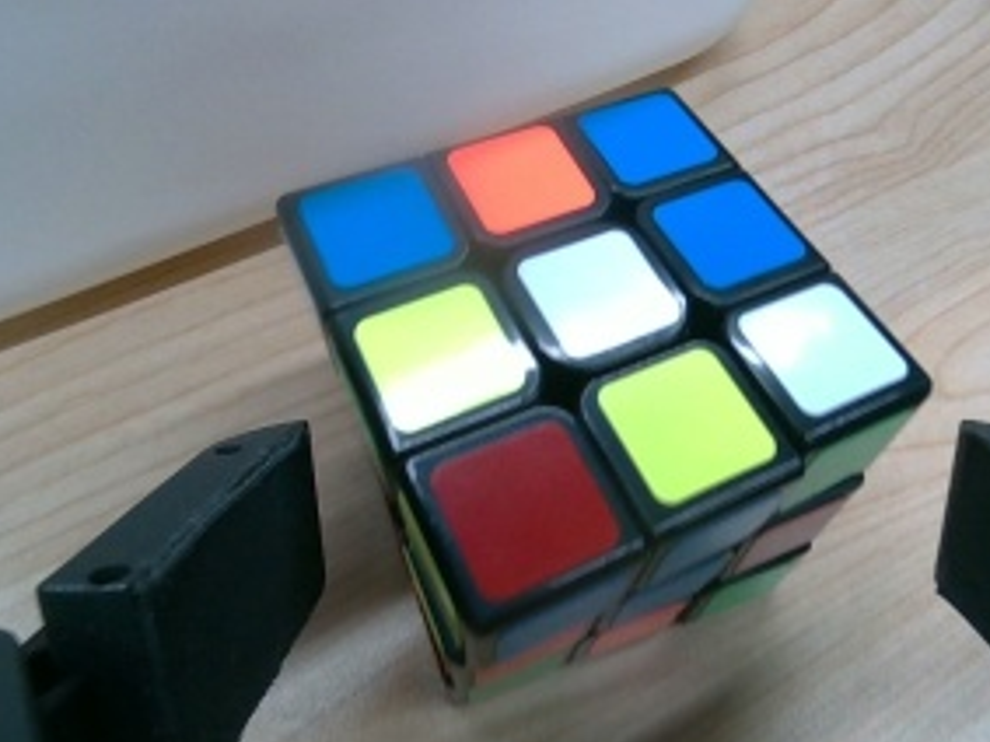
Query: gripper aperture needed for the cube? Round it.
Result: 0.06 metres
Query: What's the camera's distance to the cube? Round it.
Result: 0.08 metres
